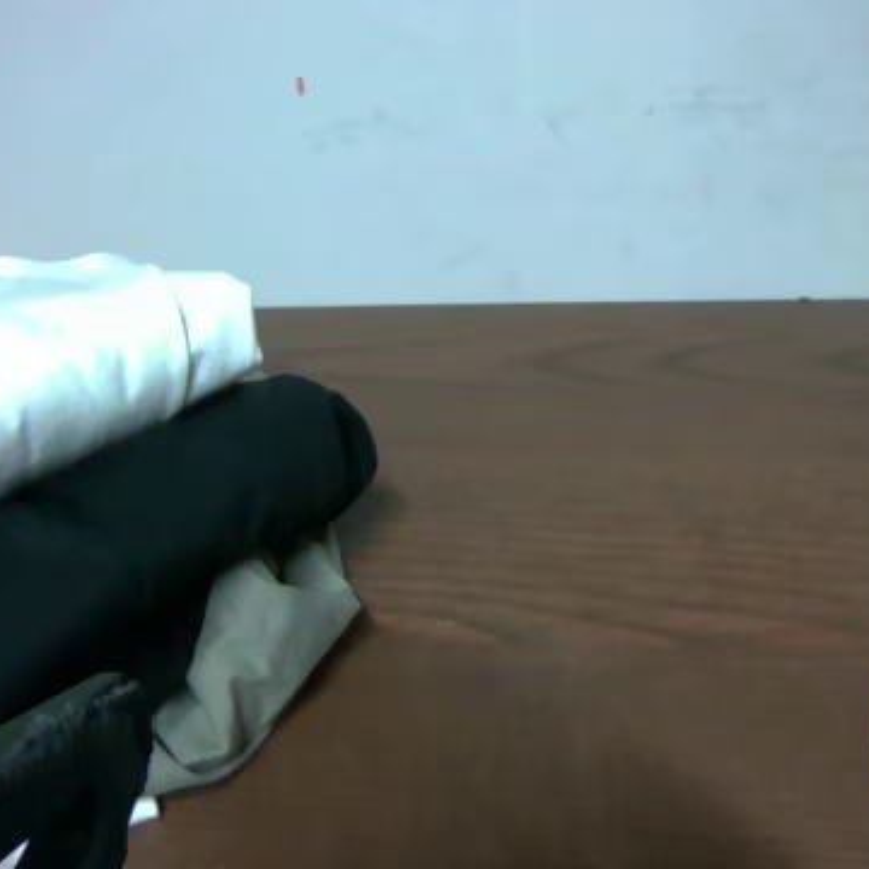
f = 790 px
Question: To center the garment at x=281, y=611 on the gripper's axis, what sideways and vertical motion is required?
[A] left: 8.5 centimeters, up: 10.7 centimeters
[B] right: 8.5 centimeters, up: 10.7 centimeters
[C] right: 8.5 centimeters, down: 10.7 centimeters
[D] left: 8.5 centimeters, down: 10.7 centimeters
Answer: D

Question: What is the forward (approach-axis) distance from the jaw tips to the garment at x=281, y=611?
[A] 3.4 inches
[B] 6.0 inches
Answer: B

